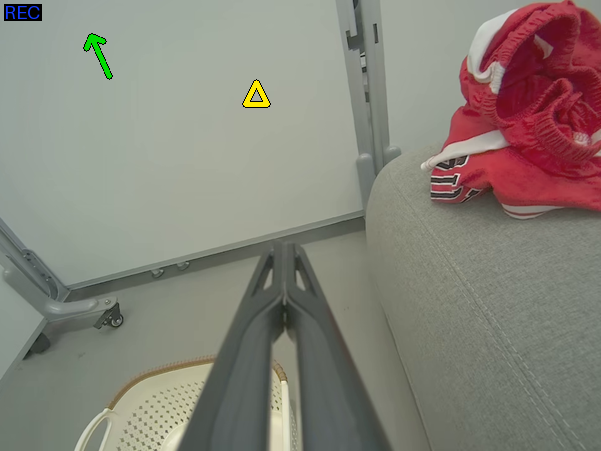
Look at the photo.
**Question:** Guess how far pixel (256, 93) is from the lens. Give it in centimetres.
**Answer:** 65.0 centimetres

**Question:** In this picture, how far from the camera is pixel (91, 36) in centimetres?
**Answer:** 55.2 centimetres

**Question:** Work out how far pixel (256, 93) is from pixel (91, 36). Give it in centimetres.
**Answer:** 34.0 centimetres

